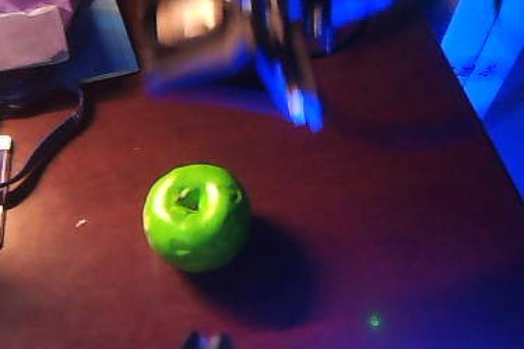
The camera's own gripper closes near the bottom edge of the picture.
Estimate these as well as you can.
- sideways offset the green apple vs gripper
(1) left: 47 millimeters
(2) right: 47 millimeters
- 1
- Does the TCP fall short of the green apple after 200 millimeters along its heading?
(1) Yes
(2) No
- 1
